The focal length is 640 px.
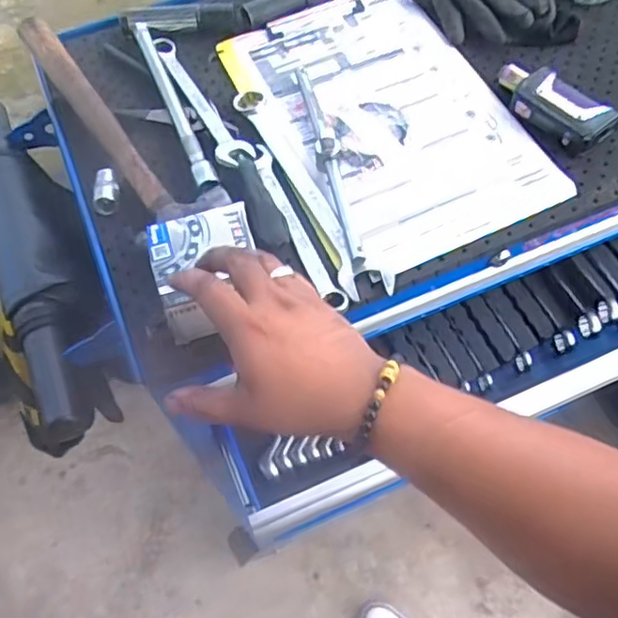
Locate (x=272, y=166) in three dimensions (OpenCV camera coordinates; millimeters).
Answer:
(-35, -138, 624)

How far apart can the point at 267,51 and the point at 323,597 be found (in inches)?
41.81

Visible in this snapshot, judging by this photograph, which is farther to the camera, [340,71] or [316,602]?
[316,602]

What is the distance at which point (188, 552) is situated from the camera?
1363 mm

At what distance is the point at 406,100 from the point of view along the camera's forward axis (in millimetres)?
661

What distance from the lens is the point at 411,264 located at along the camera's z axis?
555 mm

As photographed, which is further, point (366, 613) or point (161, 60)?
point (366, 613)

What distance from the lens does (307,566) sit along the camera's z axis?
52.53 inches

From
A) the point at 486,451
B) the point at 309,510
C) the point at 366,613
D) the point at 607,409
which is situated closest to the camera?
the point at 486,451

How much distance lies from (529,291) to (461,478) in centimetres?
40.0

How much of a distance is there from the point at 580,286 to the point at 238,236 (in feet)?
1.352

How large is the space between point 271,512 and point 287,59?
47.8cm

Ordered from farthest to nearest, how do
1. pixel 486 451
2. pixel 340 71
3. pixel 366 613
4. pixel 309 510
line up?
pixel 366 613 → pixel 340 71 → pixel 309 510 → pixel 486 451

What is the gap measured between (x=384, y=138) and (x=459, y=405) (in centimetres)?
33.1

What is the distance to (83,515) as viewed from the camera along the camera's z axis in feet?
4.654

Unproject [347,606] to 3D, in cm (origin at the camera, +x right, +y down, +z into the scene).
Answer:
(7.7, 60.3, 130.3)

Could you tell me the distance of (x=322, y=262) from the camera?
564 mm

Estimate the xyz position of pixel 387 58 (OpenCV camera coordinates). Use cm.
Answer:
(8.5, -27.0, 69.3)

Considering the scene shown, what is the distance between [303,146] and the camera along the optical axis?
636mm

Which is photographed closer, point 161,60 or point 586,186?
point 586,186

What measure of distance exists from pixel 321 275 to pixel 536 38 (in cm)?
36.7

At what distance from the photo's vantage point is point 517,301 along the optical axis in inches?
28.05

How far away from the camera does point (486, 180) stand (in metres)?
0.600
